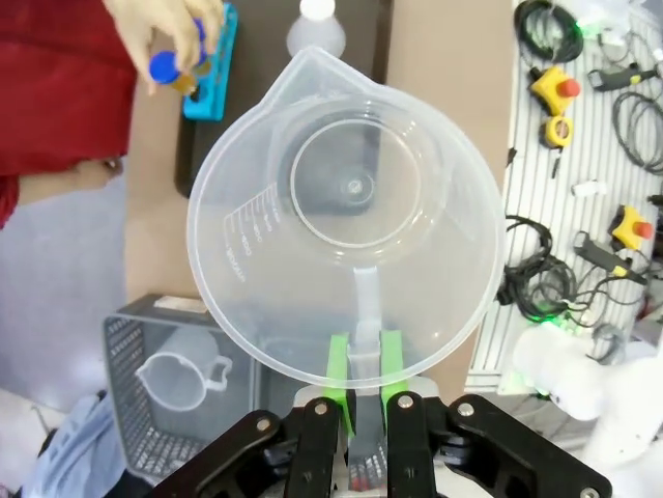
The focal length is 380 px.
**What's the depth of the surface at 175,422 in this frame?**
24.0 inches

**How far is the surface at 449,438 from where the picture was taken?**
3.8 inches

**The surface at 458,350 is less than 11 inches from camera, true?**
nope

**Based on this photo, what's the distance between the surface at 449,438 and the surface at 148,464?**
25.1 inches

